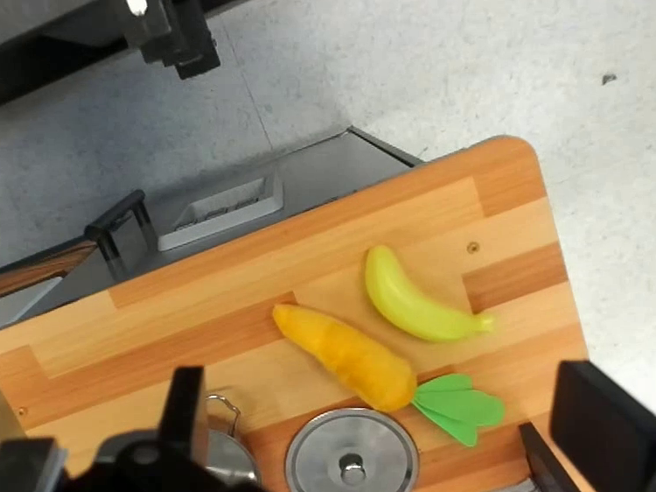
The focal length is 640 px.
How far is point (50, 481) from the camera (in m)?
0.104
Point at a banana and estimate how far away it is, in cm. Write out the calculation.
Position in the image: (414, 308)
Edge pixels: (364, 268), (468, 338)
Apparent size = √((468 - 364)² + (338 - 268)²) = 125 px
Real size ≈ 8.4 cm
Depth = focal length × real size / apparent size = 640 × 8.4 / 125 = 43.0 cm
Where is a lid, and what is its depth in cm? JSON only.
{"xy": [352, 466], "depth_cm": 45.9}
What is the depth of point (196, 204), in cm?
67.2
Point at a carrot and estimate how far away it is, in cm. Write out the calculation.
Position in the image: (357, 361)
Edge pixels: (274, 307), (411, 398)
Apparent size = √((411 - 274)² + (398 - 307)²) = 164 px
Real size ≈ 10.7 cm
Depth = focal length × real size / apparent size = 640 × 10.7 / 164 = 41.8 cm
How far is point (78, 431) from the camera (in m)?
0.475
